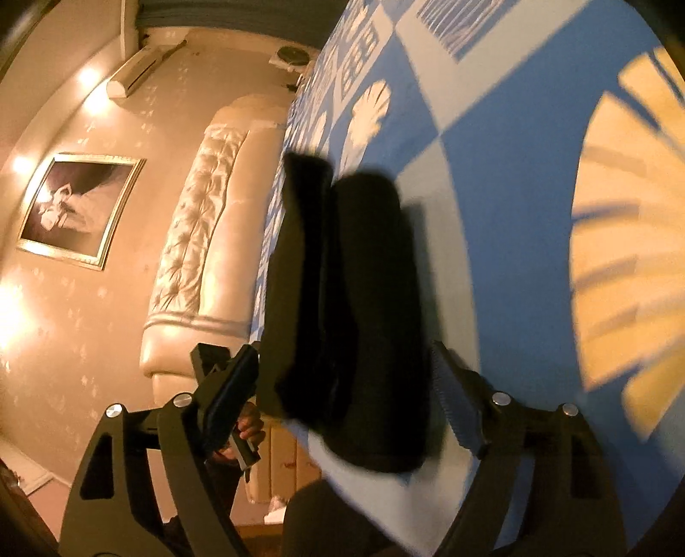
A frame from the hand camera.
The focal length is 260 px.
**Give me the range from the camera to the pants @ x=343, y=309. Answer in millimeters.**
120

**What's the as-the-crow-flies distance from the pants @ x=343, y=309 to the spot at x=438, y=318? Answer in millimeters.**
47

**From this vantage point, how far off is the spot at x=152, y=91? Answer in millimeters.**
1516

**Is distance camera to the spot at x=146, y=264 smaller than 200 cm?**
Yes

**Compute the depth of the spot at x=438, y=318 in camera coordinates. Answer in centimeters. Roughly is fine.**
12

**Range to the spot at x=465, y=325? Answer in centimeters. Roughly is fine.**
11

